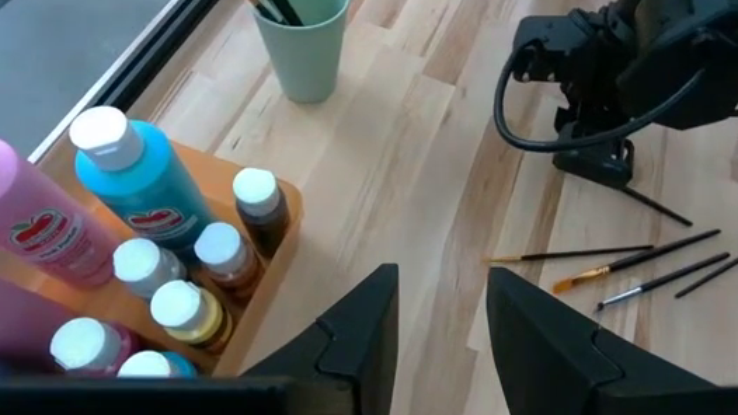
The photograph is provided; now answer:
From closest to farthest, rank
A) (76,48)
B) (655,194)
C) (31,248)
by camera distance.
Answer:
(31,248)
(655,194)
(76,48)

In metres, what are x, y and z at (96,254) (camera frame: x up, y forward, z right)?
(-0.033, 0.326, -0.187)

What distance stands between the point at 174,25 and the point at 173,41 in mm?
15

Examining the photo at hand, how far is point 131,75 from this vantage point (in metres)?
0.443

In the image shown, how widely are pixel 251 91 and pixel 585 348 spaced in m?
0.439

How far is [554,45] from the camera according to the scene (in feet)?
1.065

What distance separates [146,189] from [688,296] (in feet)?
1.416

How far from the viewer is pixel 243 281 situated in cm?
30.5

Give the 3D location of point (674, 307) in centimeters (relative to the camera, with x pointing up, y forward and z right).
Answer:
(-8.8, 37.3, 26.7)

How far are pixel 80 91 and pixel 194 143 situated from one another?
133.7 centimetres

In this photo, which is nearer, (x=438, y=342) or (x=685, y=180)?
(x=438, y=342)

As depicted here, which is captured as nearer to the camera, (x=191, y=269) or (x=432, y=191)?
(x=191, y=269)

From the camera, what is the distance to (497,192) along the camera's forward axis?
0.418 meters

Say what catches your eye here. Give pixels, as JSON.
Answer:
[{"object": "black cable", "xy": [497, 104]}]

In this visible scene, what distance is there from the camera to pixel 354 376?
60 millimetres

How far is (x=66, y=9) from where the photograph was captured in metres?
1.651

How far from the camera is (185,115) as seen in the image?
43.9 centimetres

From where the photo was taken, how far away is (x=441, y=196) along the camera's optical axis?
413 millimetres
